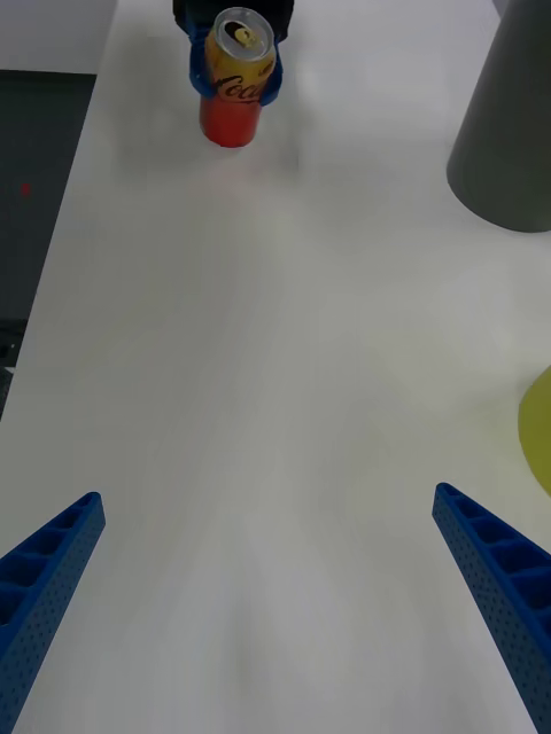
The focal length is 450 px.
- What would the can measure tip to tip (mm)?
= 132
- Jaw opening for the can (mm)?
= 52
- Quick one: depth of the can (mm)?
= 377
